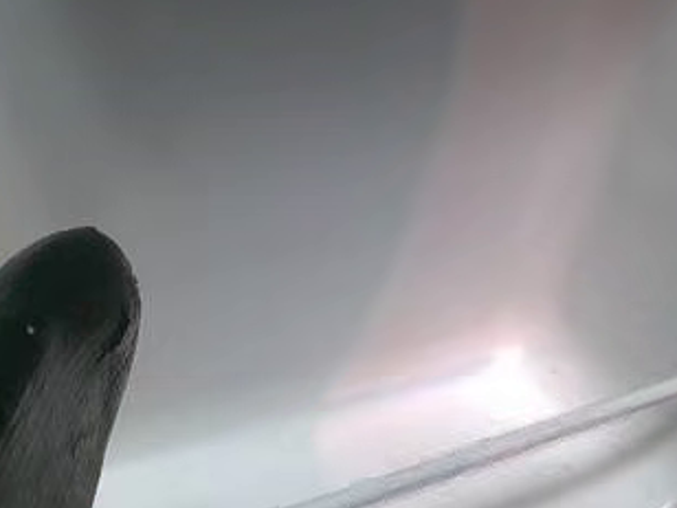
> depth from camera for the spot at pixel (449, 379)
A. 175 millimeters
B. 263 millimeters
B.
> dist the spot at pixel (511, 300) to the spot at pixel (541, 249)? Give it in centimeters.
1.8 centimeters
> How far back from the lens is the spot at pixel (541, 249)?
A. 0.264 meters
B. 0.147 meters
A.
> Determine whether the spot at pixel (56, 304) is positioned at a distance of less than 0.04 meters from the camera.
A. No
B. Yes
A.
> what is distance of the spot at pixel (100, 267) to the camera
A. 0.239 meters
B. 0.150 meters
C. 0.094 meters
C.
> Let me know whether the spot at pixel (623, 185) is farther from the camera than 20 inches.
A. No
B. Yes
A.
